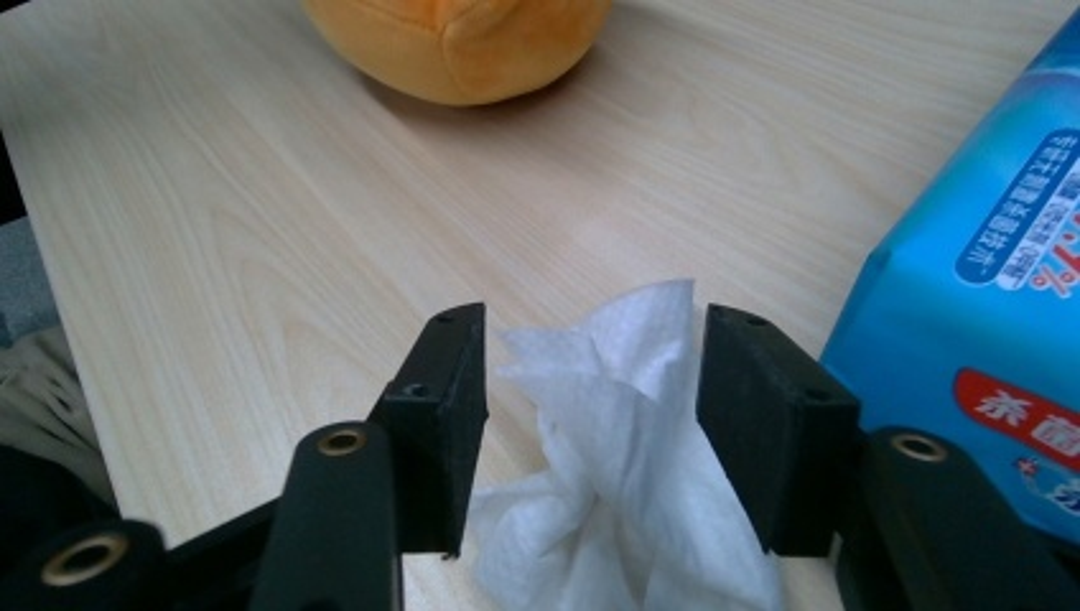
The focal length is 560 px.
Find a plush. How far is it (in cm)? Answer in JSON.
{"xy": [459, 52], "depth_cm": 19.7}
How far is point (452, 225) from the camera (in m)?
0.211
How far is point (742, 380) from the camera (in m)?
0.083
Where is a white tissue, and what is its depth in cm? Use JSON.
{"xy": [612, 533], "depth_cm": 13.0}
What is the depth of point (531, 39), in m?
0.203
